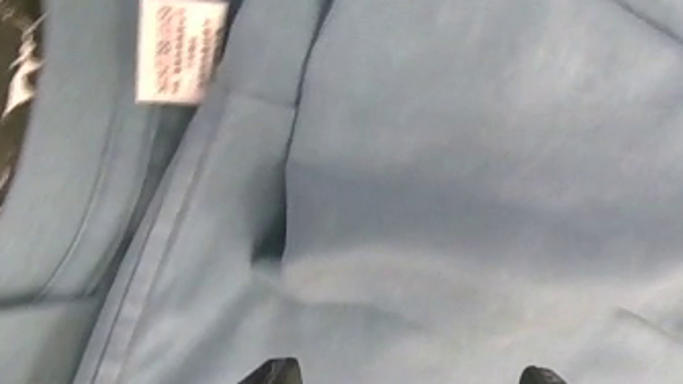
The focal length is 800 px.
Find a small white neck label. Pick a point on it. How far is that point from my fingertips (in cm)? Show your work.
Where the fingertips would meet: pixel (410, 380), depth ≈ 14.9 cm
Small white neck label: pixel (183, 25), depth ≈ 18.7 cm
Forward = object depth - fingertip depth = 18.7 - 14.9 = 3.8 cm
Right of the fingertips ≈ -5.4 cm
Down from the fingertips ≈ -7.9 cm
Distance = √(forward² + right² + down²) = √(3.8² + (-5.4)² + (-7.9)²) = 10.3 cm
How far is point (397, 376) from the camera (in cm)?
24.1
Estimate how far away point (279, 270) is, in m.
0.21
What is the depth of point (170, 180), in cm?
19.7
